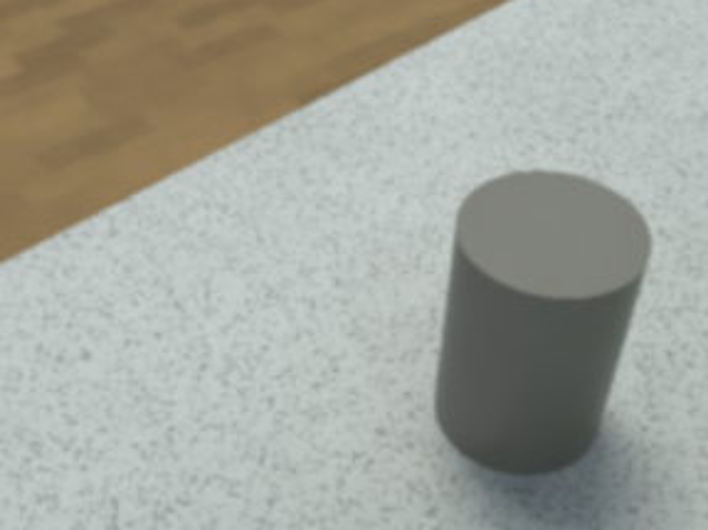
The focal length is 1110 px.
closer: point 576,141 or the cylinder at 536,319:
cylinder at 536,319
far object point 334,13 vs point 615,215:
point 334,13
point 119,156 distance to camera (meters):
1.523
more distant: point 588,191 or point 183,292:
point 183,292
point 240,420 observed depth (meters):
0.265
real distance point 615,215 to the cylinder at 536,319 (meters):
0.031
